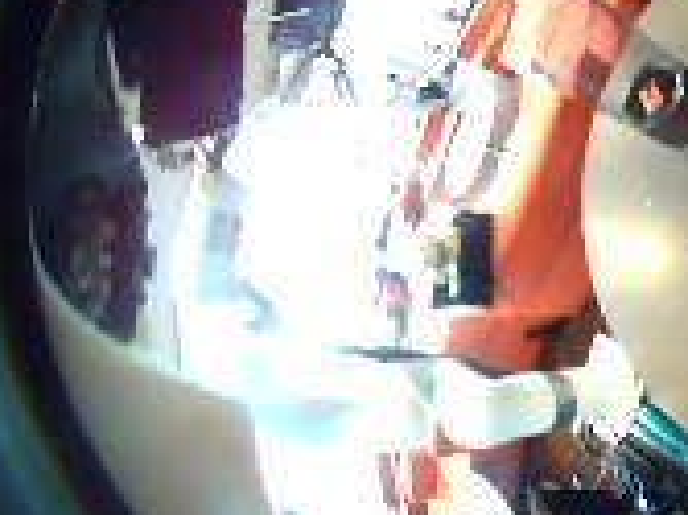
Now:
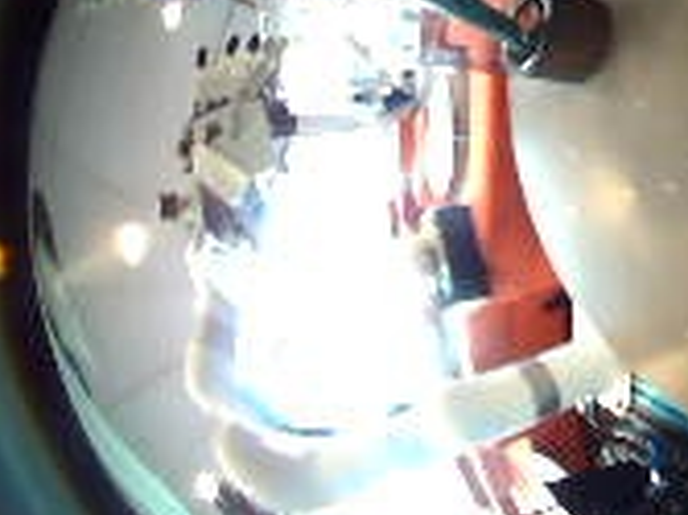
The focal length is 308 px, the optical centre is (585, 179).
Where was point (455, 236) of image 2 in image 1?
[470, 241]
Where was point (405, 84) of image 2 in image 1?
[444, 81]
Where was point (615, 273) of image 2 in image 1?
[664, 313]
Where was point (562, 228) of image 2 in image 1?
[620, 265]
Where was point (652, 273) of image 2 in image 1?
out of view
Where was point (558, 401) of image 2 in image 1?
[573, 416]
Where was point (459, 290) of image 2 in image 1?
[465, 292]
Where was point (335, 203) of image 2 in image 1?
[340, 169]
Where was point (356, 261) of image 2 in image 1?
[340, 230]
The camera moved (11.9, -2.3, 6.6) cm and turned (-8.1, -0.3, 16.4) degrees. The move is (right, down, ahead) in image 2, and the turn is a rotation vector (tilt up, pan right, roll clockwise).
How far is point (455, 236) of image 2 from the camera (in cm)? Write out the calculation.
Same point in image 1: (470, 241)
Lens distortion: too large to triangulate
Estimated depth ≈ 106.1 cm
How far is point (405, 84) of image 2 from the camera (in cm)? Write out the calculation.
Same point in image 1: (444, 81)
Lens distortion: too large to triangulate
Estimated depth ≈ 397.2 cm
